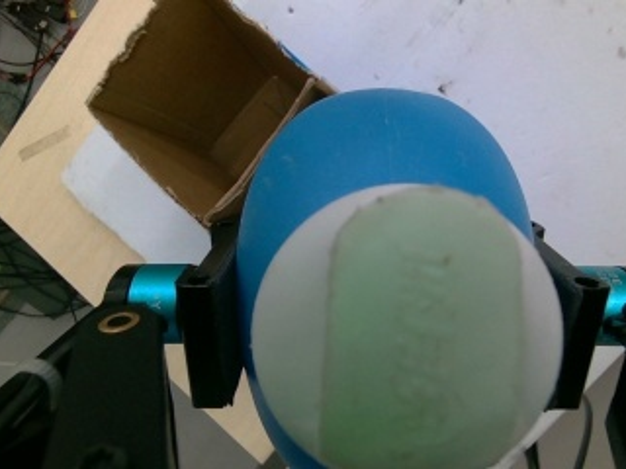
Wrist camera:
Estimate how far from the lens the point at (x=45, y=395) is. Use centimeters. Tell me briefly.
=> The point at (x=45, y=395) is at a depth of 7cm.
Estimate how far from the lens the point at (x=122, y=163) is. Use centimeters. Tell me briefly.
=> The point at (x=122, y=163) is at a depth of 42cm.
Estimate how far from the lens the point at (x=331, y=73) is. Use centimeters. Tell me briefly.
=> The point at (x=331, y=73) is at a depth of 38cm.
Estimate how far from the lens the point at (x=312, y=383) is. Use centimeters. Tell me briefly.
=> The point at (x=312, y=383) is at a depth of 6cm.
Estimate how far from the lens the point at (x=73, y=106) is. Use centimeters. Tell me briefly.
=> The point at (x=73, y=106) is at a depth of 44cm.
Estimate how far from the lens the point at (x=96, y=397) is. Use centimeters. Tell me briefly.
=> The point at (x=96, y=397) is at a depth of 6cm.
